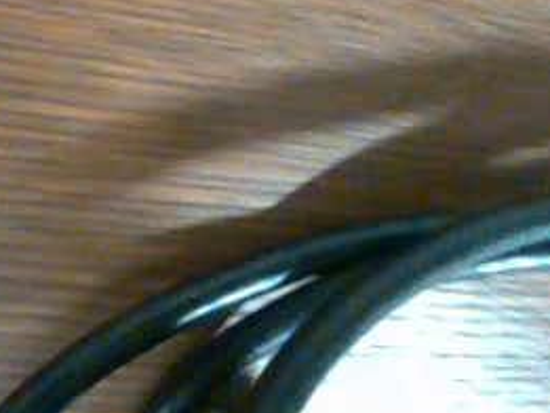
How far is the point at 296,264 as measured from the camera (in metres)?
0.086

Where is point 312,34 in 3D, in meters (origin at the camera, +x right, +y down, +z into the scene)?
(0.005, -0.021, 0.083)

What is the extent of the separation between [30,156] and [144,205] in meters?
0.015

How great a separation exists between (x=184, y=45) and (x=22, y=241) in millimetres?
31

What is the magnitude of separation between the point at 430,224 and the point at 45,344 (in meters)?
0.052

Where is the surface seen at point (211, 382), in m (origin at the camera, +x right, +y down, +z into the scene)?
(-0.008, 0.023, 0.090)

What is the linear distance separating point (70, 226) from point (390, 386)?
52mm

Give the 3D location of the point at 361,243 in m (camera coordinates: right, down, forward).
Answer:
(0.011, 0.005, 0.088)

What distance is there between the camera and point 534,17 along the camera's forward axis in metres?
0.090

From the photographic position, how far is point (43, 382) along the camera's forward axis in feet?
0.266

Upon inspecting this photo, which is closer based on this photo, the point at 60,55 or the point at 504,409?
the point at 60,55

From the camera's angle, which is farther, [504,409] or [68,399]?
[504,409]

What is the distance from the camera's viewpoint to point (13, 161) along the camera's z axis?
7.9cm

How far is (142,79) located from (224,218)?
20 millimetres

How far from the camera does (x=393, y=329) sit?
0.326ft

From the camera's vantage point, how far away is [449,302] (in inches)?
3.96

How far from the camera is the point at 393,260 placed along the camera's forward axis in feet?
0.284

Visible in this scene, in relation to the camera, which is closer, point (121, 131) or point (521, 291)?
point (121, 131)

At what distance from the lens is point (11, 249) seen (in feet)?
0.268

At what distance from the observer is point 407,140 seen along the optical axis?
3.58 inches
